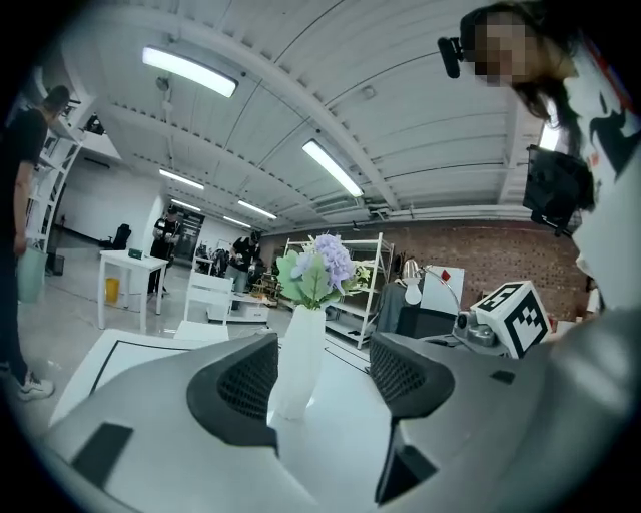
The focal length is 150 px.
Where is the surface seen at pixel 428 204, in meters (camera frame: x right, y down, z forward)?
(2.128, -1.093, 2.613)

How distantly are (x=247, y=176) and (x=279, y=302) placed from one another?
131.48 inches

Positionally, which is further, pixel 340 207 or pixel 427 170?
pixel 340 207

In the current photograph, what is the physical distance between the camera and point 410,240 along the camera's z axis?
2.736 m

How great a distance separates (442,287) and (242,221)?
6.008 m

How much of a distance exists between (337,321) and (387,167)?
3144 mm

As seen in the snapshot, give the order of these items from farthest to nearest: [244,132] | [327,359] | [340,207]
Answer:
[340,207], [244,132], [327,359]

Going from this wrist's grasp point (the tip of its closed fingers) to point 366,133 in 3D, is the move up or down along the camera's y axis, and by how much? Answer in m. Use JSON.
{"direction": "up", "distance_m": 1.651}

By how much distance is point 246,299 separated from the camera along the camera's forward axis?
230.8 cm

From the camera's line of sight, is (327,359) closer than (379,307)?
Yes

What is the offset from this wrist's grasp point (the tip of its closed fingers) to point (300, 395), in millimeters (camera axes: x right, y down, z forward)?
(-41, 154, 72)

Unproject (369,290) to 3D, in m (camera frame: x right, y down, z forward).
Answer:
(0.771, 0.524, 2.443)

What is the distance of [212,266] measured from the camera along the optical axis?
14.042ft

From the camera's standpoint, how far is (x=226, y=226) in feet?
16.174

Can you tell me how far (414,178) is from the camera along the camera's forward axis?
2.023 metres

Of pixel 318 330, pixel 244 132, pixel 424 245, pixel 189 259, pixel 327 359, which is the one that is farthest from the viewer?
pixel 189 259

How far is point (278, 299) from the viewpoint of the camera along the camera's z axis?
4.080 m

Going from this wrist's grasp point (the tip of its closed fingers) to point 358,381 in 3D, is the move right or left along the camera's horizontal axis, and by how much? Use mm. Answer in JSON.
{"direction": "right", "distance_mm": 90}

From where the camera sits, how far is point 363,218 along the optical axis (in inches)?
132.77

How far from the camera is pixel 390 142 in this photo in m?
1.597

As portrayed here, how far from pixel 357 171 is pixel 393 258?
5.806 ft

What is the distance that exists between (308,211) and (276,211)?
1353 millimetres

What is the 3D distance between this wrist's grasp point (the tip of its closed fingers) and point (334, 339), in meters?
0.610

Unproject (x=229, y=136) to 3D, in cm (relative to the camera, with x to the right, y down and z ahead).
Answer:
(-155.6, -204.5, 188.7)

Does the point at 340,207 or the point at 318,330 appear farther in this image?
the point at 340,207

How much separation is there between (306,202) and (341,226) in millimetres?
1101

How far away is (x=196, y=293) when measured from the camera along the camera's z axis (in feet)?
3.341
